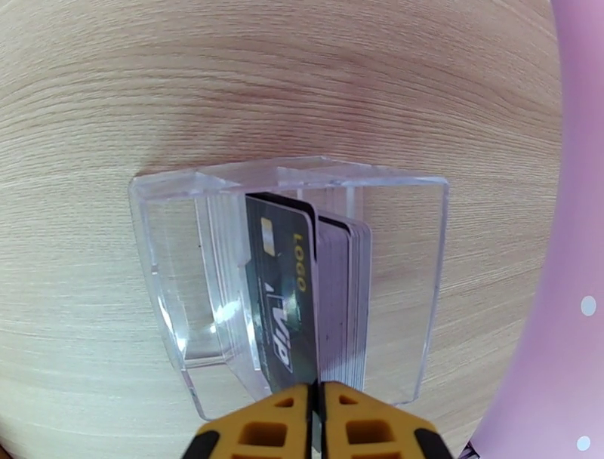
Determine the axial distance between the fingertips and the black credit card at pixel (281, 266).
Options: 2.7 centimeters | 5.2 centimeters
2.7 centimeters
As viewed from the wrist camera, by how much is the black credit card at pixel (281, 266) above or below the gripper's line?
Options: up: 3.1 centimeters | down: 3.1 centimeters
up: 3.1 centimeters
Tell me which way, left or right, the TCP should go for the black credit card at pixel (281, 266).
Options: right | left
left
